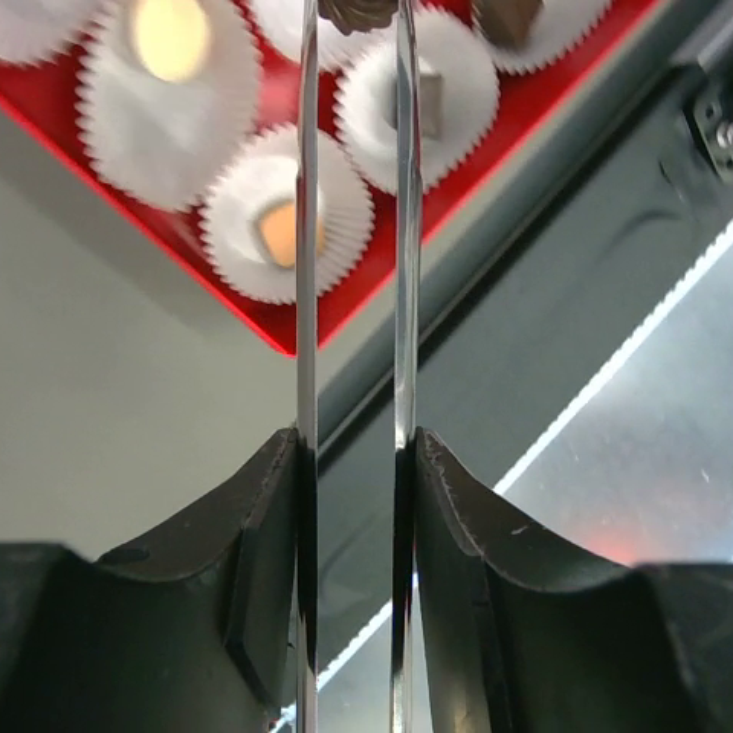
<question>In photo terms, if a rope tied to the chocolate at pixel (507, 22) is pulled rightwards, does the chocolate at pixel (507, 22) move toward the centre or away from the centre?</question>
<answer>away from the centre</answer>
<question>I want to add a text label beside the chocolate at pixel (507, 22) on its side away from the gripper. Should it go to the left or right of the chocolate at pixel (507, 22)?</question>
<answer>right</answer>
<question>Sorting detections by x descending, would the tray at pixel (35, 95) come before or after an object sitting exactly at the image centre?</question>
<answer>after</answer>
